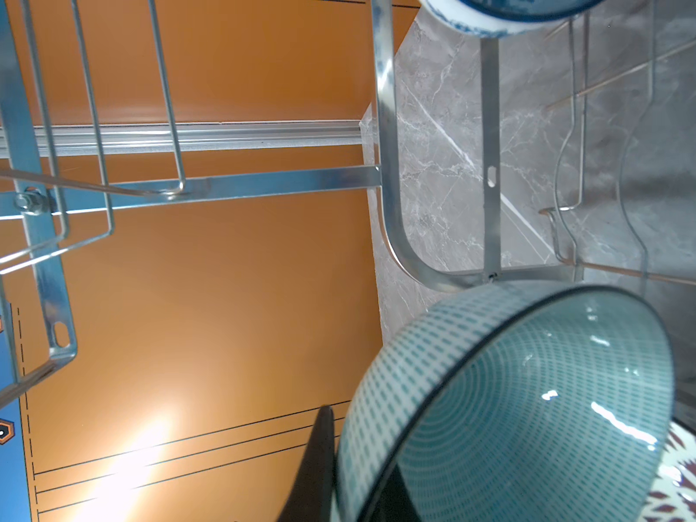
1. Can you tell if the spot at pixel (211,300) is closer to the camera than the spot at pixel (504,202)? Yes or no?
No.
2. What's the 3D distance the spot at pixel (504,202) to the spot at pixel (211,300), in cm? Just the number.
62.6
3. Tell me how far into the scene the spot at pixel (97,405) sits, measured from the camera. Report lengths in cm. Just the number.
62.8
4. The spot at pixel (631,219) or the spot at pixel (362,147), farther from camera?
spot at pixel (362,147)
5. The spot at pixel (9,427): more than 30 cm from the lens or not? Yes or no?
Yes.
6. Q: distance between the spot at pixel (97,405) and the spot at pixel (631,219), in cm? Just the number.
88.9
